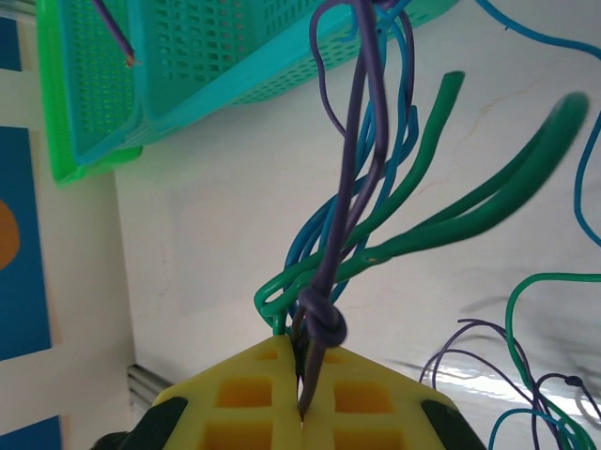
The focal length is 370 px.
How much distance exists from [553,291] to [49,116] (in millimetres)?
810

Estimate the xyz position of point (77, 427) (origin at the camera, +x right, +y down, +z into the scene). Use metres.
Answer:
(-0.417, 0.382, 0.689)

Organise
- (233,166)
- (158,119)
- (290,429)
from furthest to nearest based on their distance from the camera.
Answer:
(233,166), (158,119), (290,429)

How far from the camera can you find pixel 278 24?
1.067 feet

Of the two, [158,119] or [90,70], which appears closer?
[158,119]

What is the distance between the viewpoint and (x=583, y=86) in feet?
0.564

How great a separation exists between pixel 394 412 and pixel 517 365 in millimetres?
182

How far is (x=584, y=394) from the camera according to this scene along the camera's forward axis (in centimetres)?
18.1

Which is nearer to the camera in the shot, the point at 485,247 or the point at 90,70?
the point at 485,247

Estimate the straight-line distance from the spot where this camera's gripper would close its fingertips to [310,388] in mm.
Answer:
29

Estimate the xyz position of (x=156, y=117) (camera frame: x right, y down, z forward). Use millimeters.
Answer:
(-115, -87, 297)

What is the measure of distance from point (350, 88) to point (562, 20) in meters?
0.131

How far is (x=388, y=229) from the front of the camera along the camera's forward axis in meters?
0.260

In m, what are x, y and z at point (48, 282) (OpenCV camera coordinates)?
(-0.464, 0.107, 0.678)

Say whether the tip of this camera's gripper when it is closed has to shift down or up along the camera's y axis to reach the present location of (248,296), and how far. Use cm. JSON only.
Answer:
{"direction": "down", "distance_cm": 4.4}

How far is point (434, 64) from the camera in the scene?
225 mm

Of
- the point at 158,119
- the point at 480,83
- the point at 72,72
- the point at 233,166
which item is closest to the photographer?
the point at 480,83

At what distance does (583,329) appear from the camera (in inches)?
7.06

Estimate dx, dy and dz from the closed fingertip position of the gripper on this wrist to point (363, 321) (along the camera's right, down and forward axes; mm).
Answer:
(49, 40, 189)

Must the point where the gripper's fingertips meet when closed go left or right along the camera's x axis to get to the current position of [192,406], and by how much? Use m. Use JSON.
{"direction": "left", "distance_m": 0.019}

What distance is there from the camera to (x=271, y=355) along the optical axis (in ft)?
0.261

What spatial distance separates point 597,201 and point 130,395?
2.758 ft

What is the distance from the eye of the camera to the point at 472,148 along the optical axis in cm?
21.2

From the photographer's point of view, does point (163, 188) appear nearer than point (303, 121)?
No

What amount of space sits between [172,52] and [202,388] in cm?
31.4

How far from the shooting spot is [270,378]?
71 mm
